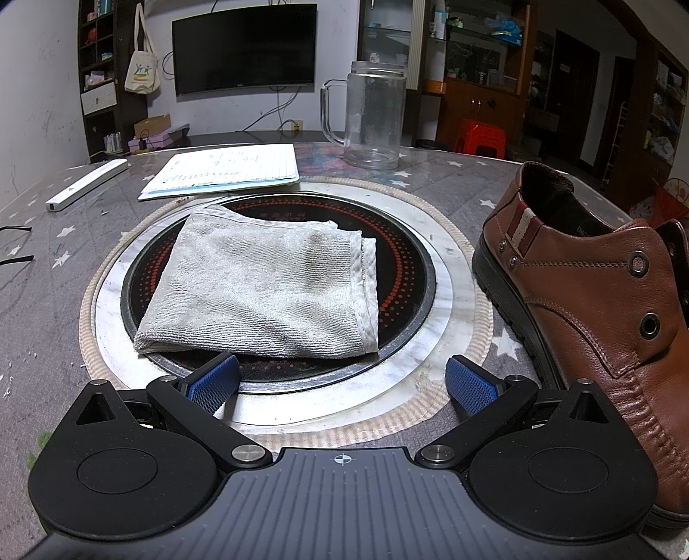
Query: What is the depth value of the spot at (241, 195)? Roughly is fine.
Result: 33cm
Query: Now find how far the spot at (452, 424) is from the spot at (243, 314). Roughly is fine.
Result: 13cm
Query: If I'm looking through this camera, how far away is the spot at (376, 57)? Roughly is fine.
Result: 160cm
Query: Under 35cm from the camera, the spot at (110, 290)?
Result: yes
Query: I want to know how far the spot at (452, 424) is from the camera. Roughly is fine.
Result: 14cm
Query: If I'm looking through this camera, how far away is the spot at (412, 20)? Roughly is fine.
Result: 143cm
